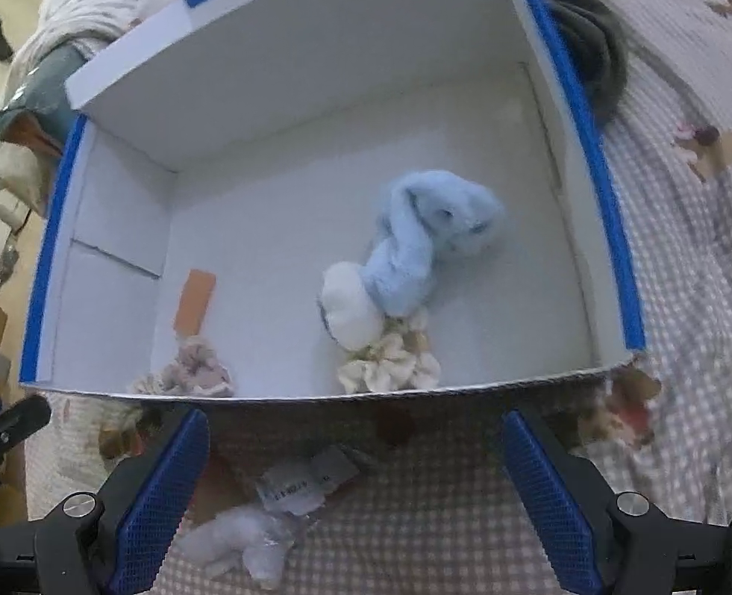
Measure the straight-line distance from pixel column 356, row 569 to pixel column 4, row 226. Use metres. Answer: 3.081
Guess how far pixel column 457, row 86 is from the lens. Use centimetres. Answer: 29.8
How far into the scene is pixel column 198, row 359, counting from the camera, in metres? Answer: 0.320
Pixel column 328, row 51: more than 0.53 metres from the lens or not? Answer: No
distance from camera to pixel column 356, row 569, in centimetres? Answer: 20.0
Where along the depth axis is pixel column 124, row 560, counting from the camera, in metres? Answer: 0.062
